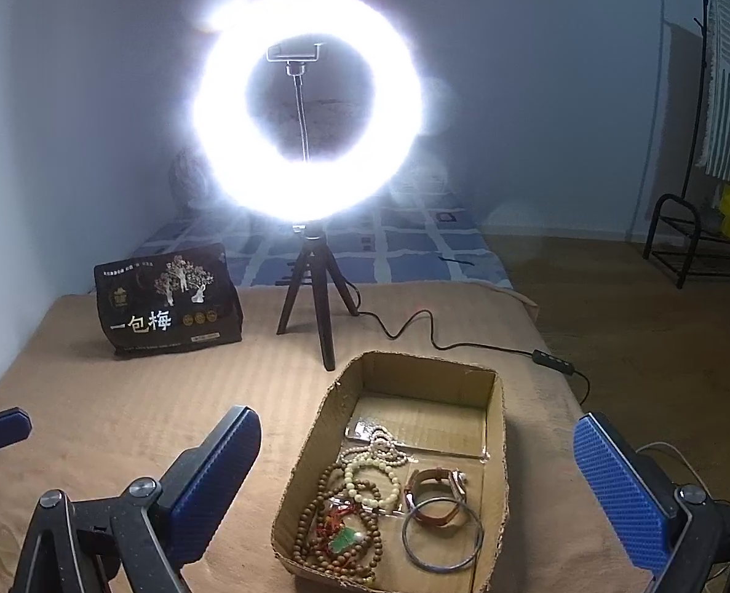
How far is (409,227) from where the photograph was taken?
1.02 m

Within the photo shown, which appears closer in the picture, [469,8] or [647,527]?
[647,527]

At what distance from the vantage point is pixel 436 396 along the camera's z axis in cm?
44.1

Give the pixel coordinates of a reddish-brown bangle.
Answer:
[433,496]

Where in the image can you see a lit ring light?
(307, 106)

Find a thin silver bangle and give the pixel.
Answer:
[443, 534]

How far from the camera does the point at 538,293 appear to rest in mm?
1332

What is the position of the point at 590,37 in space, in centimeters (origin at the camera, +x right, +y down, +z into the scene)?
(103.1, -127.1, 126.1)

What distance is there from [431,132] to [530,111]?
0.49 meters

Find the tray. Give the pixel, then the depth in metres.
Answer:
(313,456), 0.336 metres

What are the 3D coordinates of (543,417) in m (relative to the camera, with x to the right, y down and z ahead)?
(0.218, 0.152, 0.414)

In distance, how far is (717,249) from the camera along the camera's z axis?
1.58 meters

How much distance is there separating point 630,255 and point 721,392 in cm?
104.9

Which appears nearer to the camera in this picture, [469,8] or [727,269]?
[469,8]

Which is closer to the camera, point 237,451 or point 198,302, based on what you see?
point 237,451

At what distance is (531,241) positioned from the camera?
1776 millimetres

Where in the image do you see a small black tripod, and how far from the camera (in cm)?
[316, 296], 51.5 cm

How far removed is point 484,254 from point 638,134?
1.50 m

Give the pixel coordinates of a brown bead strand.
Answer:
(313,536)

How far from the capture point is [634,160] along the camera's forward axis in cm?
155.2

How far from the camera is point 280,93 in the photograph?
1.19 metres

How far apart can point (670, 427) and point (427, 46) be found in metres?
1.71

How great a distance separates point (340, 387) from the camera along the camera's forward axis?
1.323ft
